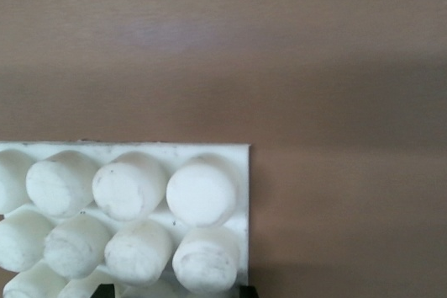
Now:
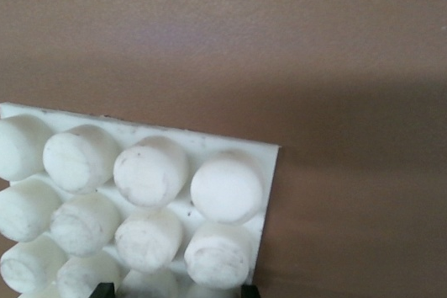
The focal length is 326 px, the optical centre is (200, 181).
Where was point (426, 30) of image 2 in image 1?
out of view
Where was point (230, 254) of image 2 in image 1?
moved
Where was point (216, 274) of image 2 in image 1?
moved
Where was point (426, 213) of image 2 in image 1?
out of view
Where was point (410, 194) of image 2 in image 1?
out of view
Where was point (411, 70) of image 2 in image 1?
out of view
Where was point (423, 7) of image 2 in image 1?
out of view
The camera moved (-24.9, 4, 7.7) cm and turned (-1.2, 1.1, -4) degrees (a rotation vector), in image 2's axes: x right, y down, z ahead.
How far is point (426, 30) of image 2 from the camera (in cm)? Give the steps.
Match in image 1: out of view, so can't triangulate
Depth by eye ≈ 10.6 cm
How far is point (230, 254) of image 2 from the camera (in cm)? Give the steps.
Match in image 1: it moved, so can't triangulate
Depth by eye ≈ 13.1 cm
